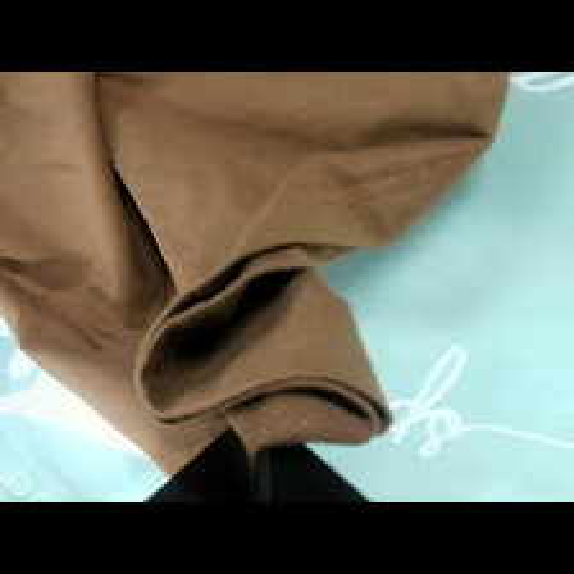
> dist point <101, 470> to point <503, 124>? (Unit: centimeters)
25.0 cm.
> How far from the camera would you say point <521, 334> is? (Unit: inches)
7.8 in.
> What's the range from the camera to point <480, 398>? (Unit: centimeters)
21.0 cm.
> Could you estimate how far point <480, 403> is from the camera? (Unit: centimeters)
21.0 cm.
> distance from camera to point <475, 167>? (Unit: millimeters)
193 mm.
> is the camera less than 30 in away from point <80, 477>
Yes.
